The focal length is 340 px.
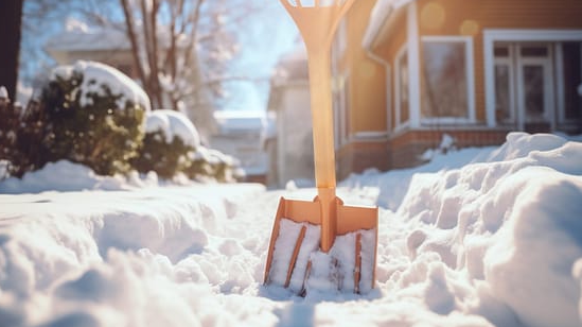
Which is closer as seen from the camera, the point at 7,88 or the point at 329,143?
the point at 329,143

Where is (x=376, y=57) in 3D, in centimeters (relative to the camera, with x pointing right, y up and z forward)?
(213, 262, 847)

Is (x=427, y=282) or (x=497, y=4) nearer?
(x=427, y=282)

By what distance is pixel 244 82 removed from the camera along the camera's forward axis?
1427cm

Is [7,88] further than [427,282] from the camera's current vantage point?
Yes

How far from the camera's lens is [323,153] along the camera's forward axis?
1839 millimetres

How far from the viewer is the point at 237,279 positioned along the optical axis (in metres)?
1.76

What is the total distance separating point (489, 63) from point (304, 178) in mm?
8677

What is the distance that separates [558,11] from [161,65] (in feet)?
37.1

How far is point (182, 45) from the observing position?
42.8ft

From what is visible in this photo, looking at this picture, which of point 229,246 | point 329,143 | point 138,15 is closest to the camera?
point 329,143

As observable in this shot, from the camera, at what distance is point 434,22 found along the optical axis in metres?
6.52

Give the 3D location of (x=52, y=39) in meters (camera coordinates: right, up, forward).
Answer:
(-10.24, 5.30, 14.40)

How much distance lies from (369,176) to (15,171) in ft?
20.1

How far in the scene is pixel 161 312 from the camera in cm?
99

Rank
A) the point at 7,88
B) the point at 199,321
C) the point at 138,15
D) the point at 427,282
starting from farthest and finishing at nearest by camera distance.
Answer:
the point at 138,15 → the point at 7,88 → the point at 427,282 → the point at 199,321

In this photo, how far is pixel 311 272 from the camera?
1.69 meters

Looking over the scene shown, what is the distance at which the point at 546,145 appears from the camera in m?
2.04

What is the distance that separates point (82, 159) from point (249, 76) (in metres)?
10.6

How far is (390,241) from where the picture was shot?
2.38 meters

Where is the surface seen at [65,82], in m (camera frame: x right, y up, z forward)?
(-2.74, 0.98, 4.08)

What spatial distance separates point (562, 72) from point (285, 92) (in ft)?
32.0

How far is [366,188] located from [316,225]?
3.79 m
